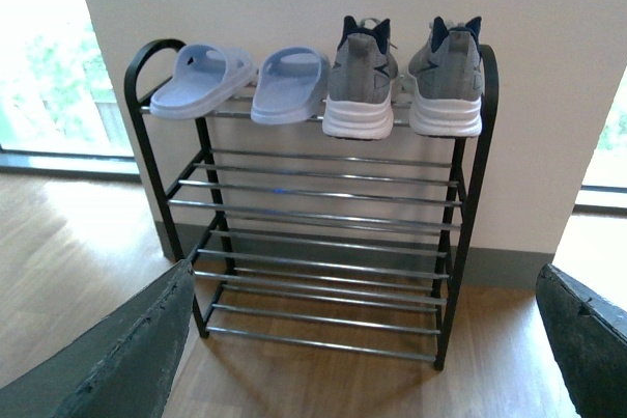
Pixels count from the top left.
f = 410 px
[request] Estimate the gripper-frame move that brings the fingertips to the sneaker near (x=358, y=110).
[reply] Right 0.022 meters; down 0.104 meters; forward 0.397 meters
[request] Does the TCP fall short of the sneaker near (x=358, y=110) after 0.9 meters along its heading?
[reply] Nope
